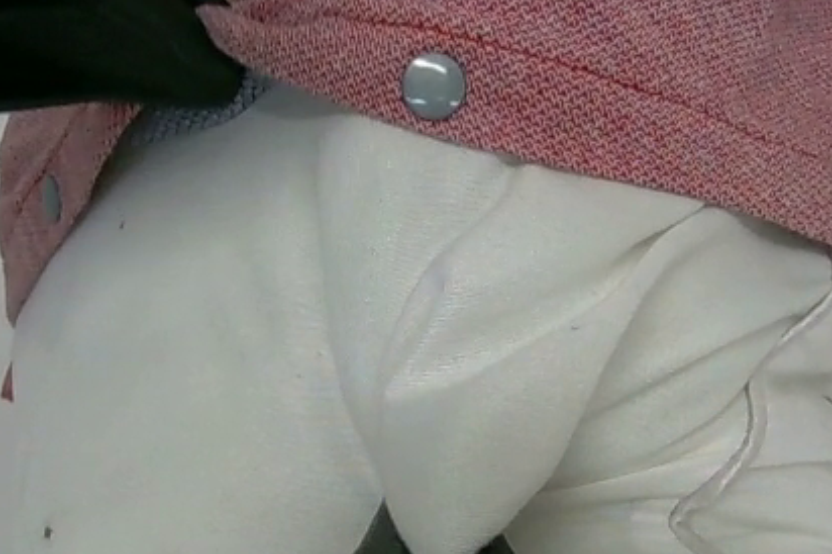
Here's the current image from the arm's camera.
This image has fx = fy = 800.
From the camera's angle, does the pillowcase hem head right if it's pushed at the snap? no
With image x growing to the right, if the target is the snap and the gripper is at the pillowcase hem, is the error (target x minus gripper x) positive or negative? negative
